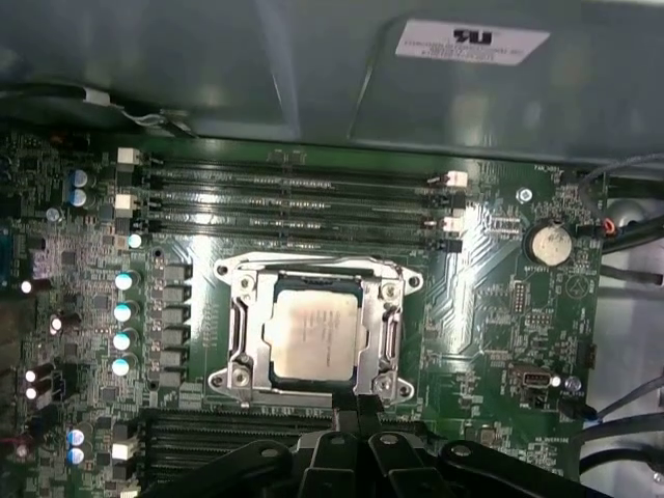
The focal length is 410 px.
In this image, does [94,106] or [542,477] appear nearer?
[542,477]

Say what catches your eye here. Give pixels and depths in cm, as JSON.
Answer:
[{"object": "motherboard", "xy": [487, 302], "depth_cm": 21.1}]

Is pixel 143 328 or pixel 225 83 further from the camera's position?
pixel 143 328

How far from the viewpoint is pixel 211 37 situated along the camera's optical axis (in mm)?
104

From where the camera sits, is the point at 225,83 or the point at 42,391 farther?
the point at 42,391

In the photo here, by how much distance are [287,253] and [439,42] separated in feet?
0.43

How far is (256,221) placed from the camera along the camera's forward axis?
203 mm

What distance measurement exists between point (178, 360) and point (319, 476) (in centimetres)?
13.0

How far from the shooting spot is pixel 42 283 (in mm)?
197

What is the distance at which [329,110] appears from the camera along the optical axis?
0.497ft

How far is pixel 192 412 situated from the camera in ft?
0.68

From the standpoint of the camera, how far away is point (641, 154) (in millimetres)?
183

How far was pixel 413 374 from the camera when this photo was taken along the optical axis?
0.21 meters

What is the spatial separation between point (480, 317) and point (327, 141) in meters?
0.12

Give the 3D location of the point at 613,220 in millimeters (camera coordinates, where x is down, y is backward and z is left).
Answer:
(-19, -226, -157)

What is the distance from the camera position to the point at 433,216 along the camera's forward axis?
20.1 cm

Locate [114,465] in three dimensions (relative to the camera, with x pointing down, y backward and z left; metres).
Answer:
(0.099, -0.191, 0.102)

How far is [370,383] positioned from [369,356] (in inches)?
0.54
